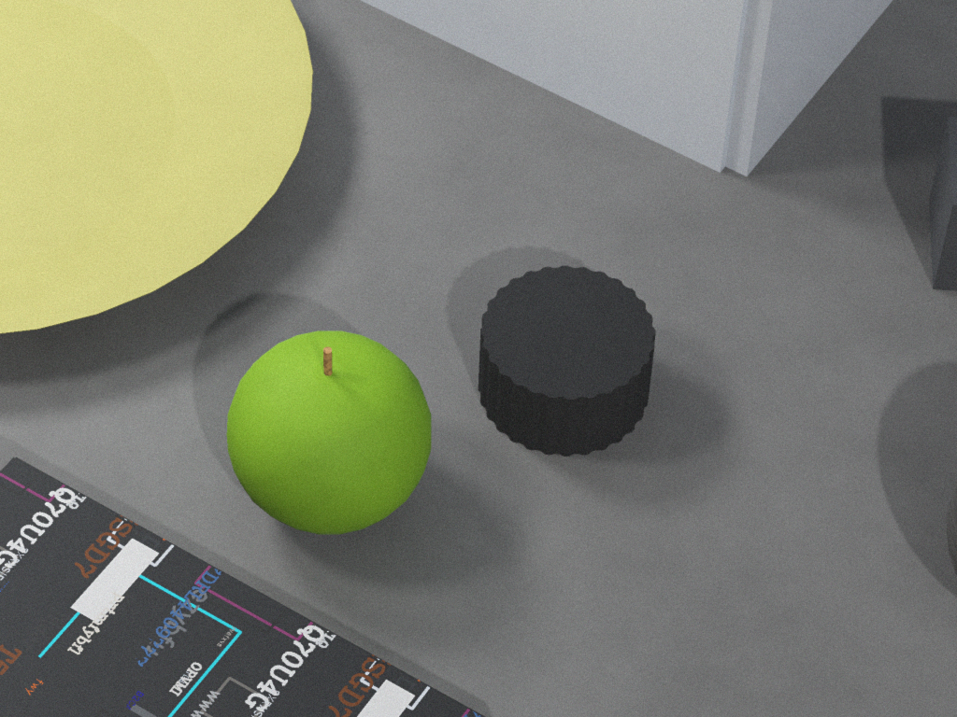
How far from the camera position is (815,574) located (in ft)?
2.694

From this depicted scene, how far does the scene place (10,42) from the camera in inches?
37.39

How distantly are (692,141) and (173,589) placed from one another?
0.834ft

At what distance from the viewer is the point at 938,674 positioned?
0.800 m

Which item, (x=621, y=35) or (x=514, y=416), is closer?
(x=514, y=416)

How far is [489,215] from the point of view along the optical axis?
0.910 meters

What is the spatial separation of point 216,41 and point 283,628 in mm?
254

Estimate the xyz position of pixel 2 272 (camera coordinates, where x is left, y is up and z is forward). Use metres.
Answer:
(0.152, 0.028, 0.879)

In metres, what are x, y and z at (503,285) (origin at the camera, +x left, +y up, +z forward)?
(-0.008, 0.024, 0.891)

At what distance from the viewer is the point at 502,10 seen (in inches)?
36.76

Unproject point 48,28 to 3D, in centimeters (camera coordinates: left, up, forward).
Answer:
(14.9, 11.4, 95.5)

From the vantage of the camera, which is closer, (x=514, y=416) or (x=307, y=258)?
(x=514, y=416)

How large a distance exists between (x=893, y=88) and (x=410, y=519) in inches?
9.80

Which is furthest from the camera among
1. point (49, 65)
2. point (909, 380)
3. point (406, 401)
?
point (49, 65)

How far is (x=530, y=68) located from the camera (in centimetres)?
94.5

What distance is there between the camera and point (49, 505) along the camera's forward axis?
79.6cm

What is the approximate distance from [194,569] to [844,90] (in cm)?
30.7

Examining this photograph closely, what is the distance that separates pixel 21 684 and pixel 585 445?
0.626ft

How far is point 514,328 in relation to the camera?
84.2cm

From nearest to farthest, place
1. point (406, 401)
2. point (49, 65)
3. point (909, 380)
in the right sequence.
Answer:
point (406, 401)
point (909, 380)
point (49, 65)

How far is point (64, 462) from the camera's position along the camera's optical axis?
84.0 cm

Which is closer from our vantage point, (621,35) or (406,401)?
(406,401)

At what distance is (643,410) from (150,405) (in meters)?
0.152
